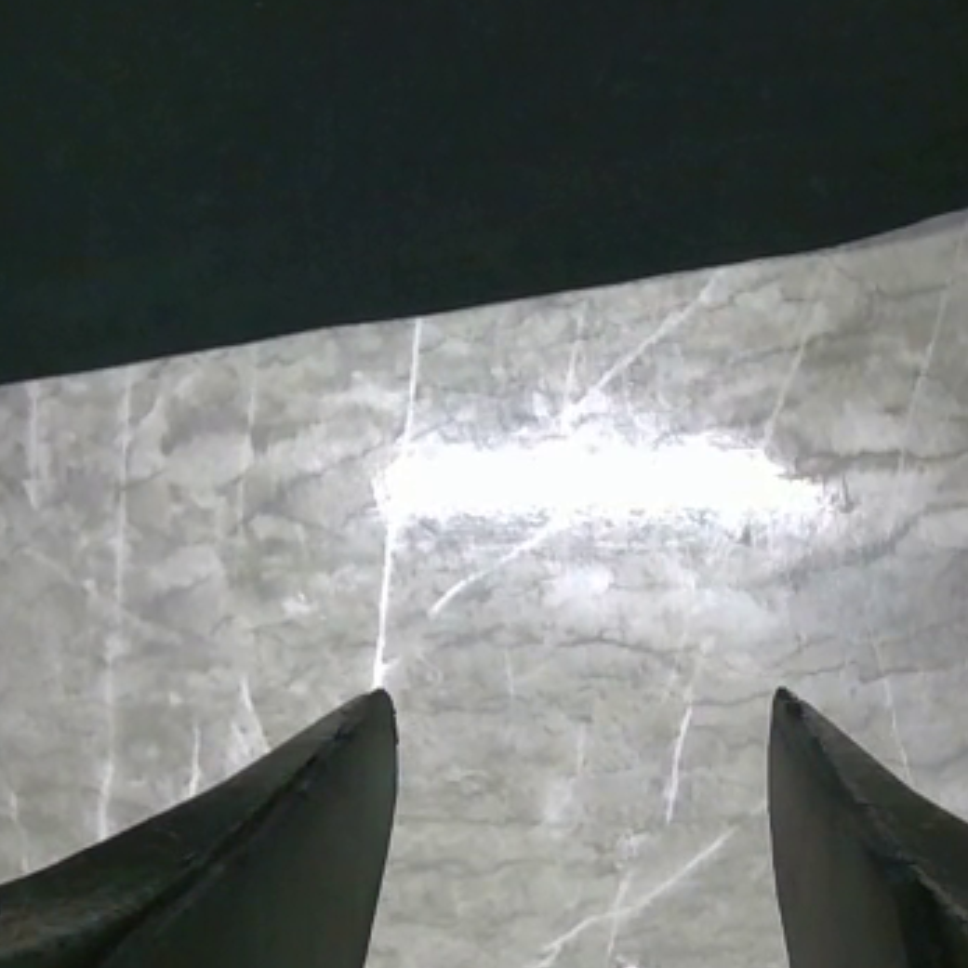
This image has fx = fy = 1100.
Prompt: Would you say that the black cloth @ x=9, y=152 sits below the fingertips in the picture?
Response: No

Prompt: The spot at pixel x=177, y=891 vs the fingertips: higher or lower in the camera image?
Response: Lower

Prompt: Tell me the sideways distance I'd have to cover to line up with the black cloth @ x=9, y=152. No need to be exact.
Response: Left by 13 centimetres

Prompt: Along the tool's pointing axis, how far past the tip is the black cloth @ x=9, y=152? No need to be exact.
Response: About 15 centimetres

